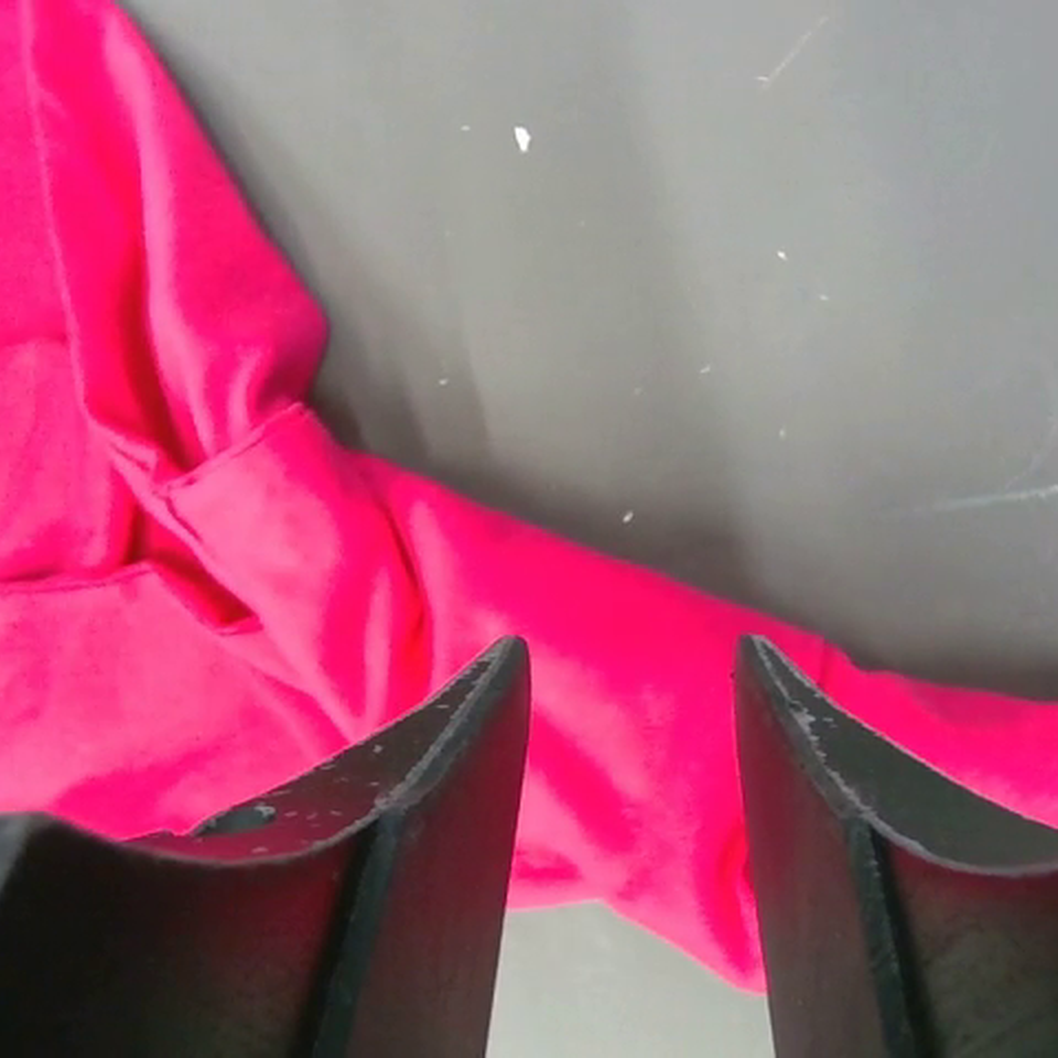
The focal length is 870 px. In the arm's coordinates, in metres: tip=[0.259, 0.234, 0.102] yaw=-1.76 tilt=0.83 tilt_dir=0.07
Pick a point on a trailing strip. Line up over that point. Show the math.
Trailing strip: at (611, 686)
Spot straight below the gripper: (715, 593)
Gap right in the picture ~ -0.020 m
Gap up in the picture ~ -0.019 m
Picture right, in the arm's axes = (cos(yaw), sin(yaw)) = (cos(-1.76), sin(-1.76)) = (-0.188, -0.982)
Picture up, in the arm's axes = (-sin(yaw), cos(yaw)) = (0.982, -0.188)
Move = gap right * picture right + gap up * picture up = -0.020 * (-0.188, -0.982) + (-0.019) * (0.982, -0.188) = (-0.015, 0.023) m
New position = tip + move = (0.259, 0.234) + (-0.015, 0.023) = (0.244, 0.257) m
Length of the move = sqrt((-0.015)**2 + 0.023**2) = 0.027 m
Already lined up (within 0.02 m)? 0.027 >= 0.02, so no
